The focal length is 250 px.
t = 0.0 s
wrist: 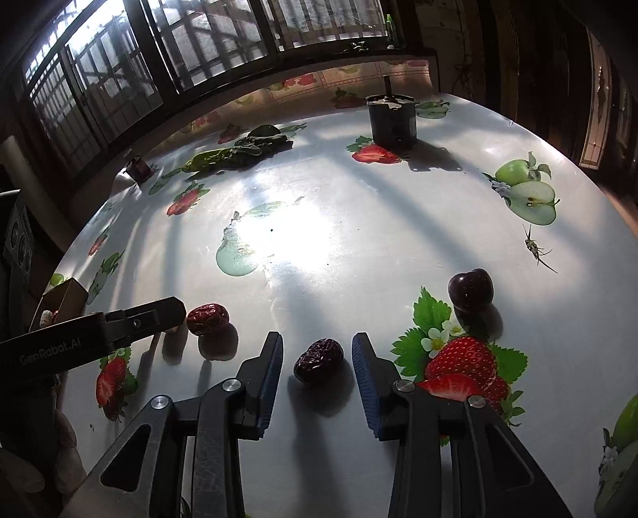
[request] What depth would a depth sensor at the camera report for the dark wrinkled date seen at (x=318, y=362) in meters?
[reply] 0.115 m
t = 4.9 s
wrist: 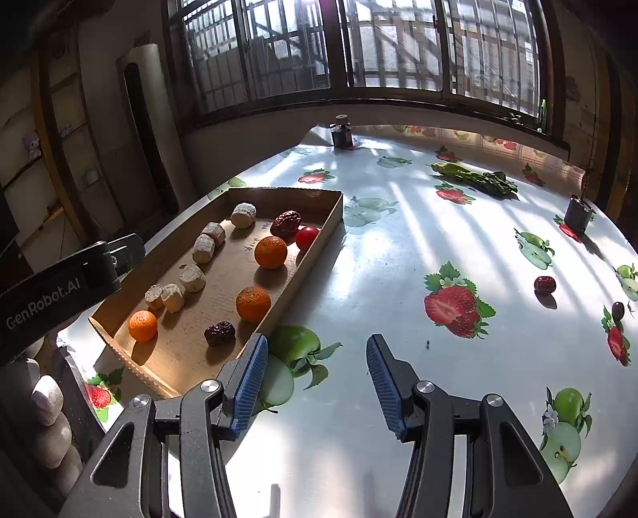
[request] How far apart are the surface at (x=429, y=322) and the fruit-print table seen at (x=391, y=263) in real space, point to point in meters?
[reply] 0.083 m
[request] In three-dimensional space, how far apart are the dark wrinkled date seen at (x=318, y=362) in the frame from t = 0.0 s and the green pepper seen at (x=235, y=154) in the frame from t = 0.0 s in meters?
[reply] 0.317 m
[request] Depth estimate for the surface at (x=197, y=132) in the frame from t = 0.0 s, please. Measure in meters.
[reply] 0.498 m
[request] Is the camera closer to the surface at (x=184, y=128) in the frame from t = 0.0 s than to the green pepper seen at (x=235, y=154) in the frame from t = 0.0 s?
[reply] no
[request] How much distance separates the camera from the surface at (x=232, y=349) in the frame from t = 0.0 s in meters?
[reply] 0.146 m
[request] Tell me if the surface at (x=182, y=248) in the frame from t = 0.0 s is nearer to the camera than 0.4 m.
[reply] yes
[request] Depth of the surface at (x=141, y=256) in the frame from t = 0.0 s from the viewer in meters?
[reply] 0.249 m
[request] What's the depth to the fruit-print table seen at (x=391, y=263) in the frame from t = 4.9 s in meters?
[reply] 0.256 m
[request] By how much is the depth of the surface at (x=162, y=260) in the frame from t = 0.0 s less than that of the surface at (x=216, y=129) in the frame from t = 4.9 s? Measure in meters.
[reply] 1.259 m
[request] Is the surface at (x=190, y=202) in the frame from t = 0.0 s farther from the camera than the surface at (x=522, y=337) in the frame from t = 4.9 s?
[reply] yes
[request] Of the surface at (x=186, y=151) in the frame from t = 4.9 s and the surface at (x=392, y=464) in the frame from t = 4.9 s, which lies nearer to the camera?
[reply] the surface at (x=392, y=464) in the frame from t = 4.9 s
